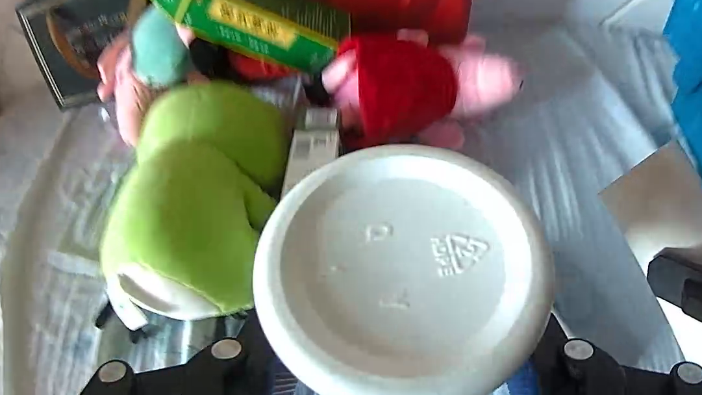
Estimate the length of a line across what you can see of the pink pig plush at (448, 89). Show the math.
True size: about 17.6 cm
Edges: (324, 87), (516, 91)
Size in the image = sqrt((516 - 324)^2 + (91 - 87)^2) = 192 px
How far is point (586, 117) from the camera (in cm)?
44.7
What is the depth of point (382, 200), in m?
0.088
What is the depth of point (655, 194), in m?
0.138
